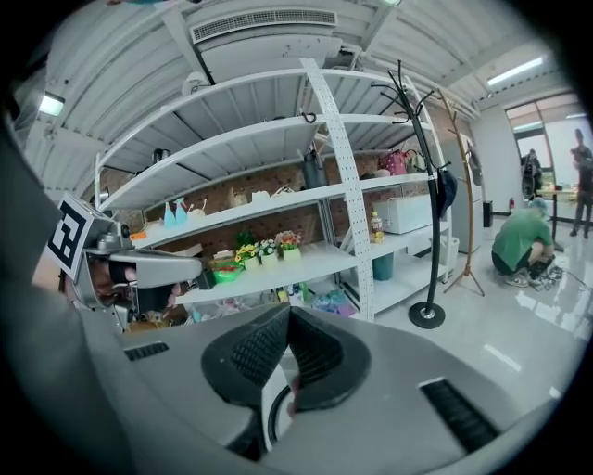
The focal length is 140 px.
Who's farther from the camera here, point (376, 210) or point (397, 191)?
Point (397, 191)
Give me the direct distance from point (179, 158) to point (416, 278). Give it in inches.
75.5 in
Please compute the straight-line distance between point (345, 265) and point (376, 210). Give it in inches.
25.2 in
Is point (371, 160) or is point (179, 158) the farther one from the camera?
Point (371, 160)
What is the true 3D distance from point (397, 191) to point (371, 160) in inches?
19.2 in
How far away does point (269, 295) sit from the point where this was shot in inches?
51.5 in
Tell me how far into the scene point (345, 265) sits, measured from the camera. Give it in inches.
30.4 in
